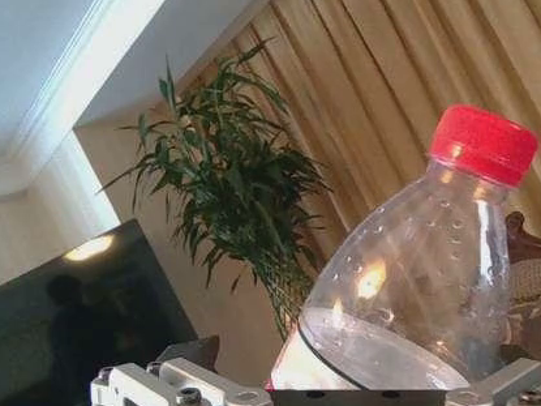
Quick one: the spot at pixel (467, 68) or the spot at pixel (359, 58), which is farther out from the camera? The spot at pixel (359, 58)
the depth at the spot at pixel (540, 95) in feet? 6.6 ft
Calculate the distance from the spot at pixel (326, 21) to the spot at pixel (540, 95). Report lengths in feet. 3.6 ft
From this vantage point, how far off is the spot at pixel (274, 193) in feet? 7.4 ft
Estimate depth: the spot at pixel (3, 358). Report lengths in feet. 8.0 ft
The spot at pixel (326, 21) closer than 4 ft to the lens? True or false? False
